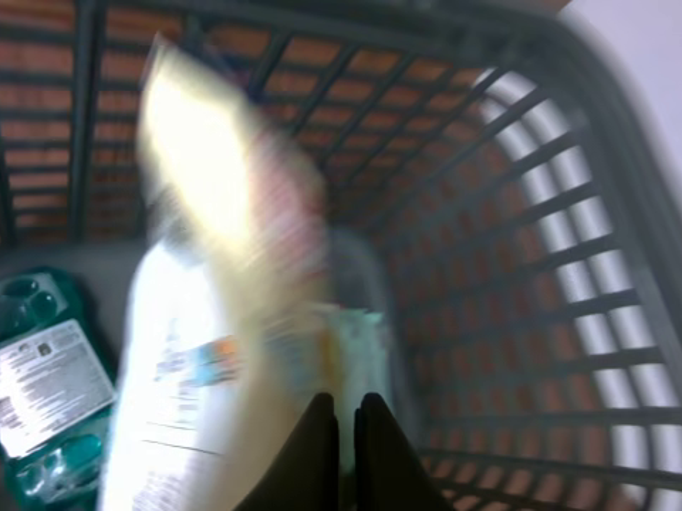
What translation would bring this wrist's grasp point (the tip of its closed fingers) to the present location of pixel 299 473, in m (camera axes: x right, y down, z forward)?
(-0.005, -0.004, -0.032)

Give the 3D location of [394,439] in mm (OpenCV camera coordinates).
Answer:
(8, 29, 72)

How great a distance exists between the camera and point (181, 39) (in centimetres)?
18.2

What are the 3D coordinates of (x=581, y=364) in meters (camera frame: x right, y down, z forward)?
(0.155, 0.070, 0.295)

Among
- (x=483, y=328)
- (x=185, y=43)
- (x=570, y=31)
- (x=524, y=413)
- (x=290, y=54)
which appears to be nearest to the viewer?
(x=185, y=43)

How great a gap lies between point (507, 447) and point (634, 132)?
0.745 ft

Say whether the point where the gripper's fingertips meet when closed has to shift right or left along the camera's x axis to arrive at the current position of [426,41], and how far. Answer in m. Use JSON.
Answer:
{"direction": "right", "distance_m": 0.045}

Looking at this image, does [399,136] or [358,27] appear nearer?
[358,27]

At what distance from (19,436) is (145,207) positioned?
5.87 inches

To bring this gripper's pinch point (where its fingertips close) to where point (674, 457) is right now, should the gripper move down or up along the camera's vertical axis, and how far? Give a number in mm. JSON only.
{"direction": "down", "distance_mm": 77}

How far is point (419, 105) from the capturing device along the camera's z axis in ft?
0.937

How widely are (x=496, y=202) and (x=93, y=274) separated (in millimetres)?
289

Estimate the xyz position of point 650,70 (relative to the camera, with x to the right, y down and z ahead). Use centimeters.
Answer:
(33.2, -19.9, 48.9)

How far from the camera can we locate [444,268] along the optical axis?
381mm

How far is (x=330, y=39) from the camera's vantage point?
8.36 inches

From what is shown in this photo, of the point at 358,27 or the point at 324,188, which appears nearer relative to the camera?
the point at 358,27

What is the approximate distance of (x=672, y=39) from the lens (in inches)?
18.74

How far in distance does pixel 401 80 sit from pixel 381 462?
0.231 meters

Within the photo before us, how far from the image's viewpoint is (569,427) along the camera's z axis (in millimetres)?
300

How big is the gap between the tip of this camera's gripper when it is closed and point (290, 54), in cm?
17.3

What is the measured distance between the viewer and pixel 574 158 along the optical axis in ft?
0.921

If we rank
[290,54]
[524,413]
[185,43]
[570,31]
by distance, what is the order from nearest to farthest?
[185,43] < [290,54] < [570,31] < [524,413]

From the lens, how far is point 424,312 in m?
0.400

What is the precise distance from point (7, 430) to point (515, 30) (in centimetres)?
36.1

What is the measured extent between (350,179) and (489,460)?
233mm

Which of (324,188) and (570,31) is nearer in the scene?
(570,31)

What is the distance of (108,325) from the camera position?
1.033 ft
